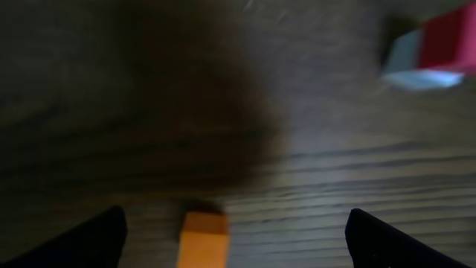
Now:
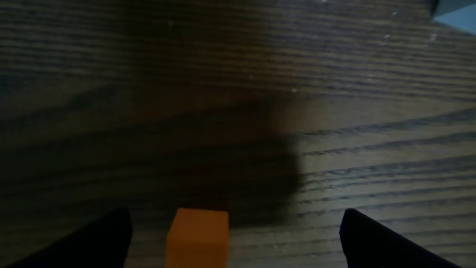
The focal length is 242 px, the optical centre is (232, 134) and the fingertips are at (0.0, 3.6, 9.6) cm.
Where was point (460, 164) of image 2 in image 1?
[404, 182]
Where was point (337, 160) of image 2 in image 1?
[309, 177]
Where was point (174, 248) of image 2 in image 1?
[188, 238]
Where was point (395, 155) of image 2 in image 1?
[353, 174]
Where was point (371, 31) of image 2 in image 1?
[337, 83]
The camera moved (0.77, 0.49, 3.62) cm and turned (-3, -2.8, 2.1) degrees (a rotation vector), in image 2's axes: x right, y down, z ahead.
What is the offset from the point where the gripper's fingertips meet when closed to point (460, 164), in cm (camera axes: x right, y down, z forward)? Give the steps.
Match in image 1: (404, 182)
Lens distortion: small
With the camera's turn undone = (404, 182) rotated by (3, 2.8, -2.1) degrees = (422, 164)
Parallax in x = 422 - 460 = -38 px
Pixels from centre = 422 - 232 = 190 px
Depth = (focal length * move right - pixels from centre * move ahead) / parallax = (242 * 0.77 - 190 * 3.62) / (-38) = (186.34 - 687.8) / (-38) = -501.46 / (-38) = 13.2 cm
Right of the camera ~ 12.6 cm
Down from the camera ~ 1.6 cm
Offset = (right, down, depth) - fingertips = (12.6, 1.6, 13.2) - (0.0, 3.6, 9.6) = (12.6, -2.0, 3.6) cm
Is that point where the fingertips would close? no
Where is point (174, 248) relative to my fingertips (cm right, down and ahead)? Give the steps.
Match in image 1: (188, 238)
Lens distortion: small
With the camera's turn undone = (188, 238) rotated by (3, 2.8, -2.1) degrees = (204, 224)
Parallax in x = 204 - 174 = 30 px
Pixels from centre = 204 - 232 = -28 px
Depth = (focal length * move right - pixels from centre * move ahead) / parallax = (242 * 0.77 - (-28) * 3.62) / 30 = (186.34 - (-101.36)) / 30 = 287.7 / 30 = 9.6 cm
Right of the camera = (x - centre x) * depth / focal length = (174 - 232) * 9.6 / 242 = -2.3 cm
Down from the camera = (y - centre y) * depth / focal length = (248 - 134) * 9.6 / 242 = 4.5 cm
Offset = (right, down, depth) - fingertips = (-2.3, 4.5, 9.6) - (0.0, 3.6, 9.6) = (-2.3, 0.9, 0.0) cm
Is that point where the fingertips would close? maybe
